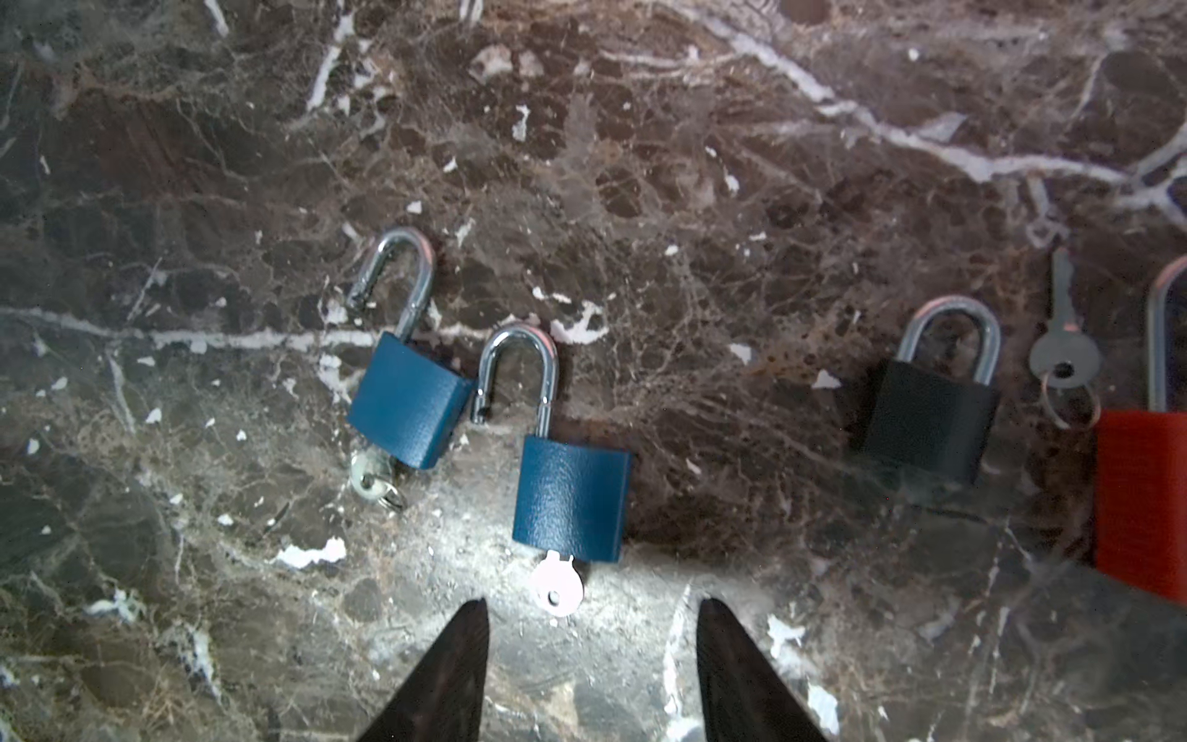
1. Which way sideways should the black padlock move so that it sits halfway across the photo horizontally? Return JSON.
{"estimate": "left"}
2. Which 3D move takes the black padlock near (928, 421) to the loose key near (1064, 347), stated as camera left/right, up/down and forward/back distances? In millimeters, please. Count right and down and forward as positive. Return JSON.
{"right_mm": 43, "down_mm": -21, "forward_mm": 2}
